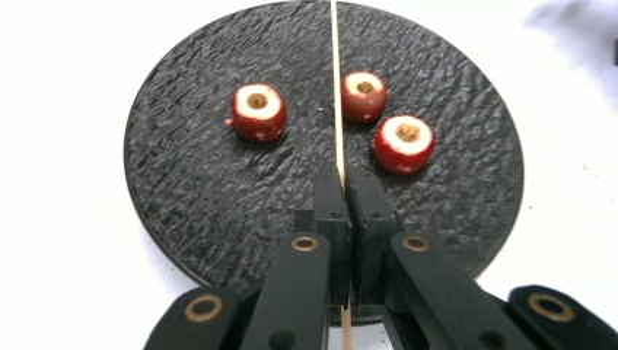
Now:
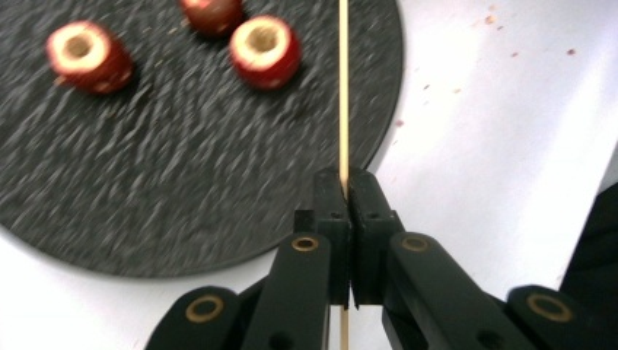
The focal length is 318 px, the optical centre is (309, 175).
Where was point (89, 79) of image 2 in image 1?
[255, 127]
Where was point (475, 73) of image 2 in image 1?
[577, 208]
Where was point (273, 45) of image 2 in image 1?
[412, 139]
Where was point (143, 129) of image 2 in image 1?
[280, 177]
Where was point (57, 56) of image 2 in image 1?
[239, 103]
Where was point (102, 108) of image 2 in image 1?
[249, 152]
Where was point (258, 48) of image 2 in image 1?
[400, 138]
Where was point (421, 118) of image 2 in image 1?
[527, 235]
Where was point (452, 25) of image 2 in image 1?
[554, 163]
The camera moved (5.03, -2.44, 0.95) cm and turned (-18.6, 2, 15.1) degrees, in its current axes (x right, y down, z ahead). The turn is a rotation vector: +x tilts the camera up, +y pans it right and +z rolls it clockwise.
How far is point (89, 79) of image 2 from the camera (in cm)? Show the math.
Same point in image 1: (255, 127)
Lens distortion: small
With the camera's turn undone = (255, 127) rotated by (18.6, -2, -15.1) degrees = (211, 32)
Disparity in x = 211 - 89 = 122 px
Pixels from centre = 211 - 309 = -98 px
Depth = (focal length * move right - pixels from centre * move ahead) / disparity = (318 * 5.03 - (-98) * 0.95) / 122 = (1599.54 - (-93.1)) / 122 = 1692.64 / 122 = 13.9 cm
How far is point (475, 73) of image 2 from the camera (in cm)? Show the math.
Same point in image 1: (577, 208)
Lens distortion: small
With the camera's turn undone = (577, 208) rotated by (18.6, -2, -15.1) degrees = (558, 33)
Disparity in x = 558 - 475 = 83 px
Pixels from centre = 558 - 309 = 249 px
Depth = (focal length * move right - pixels from centre * move ahead) / disparity = (318 * 5.03 - 249 * 0.95) / 83 = (1599.54 - 236.55) / 83 = 1362.99 / 83 = 16.4 cm
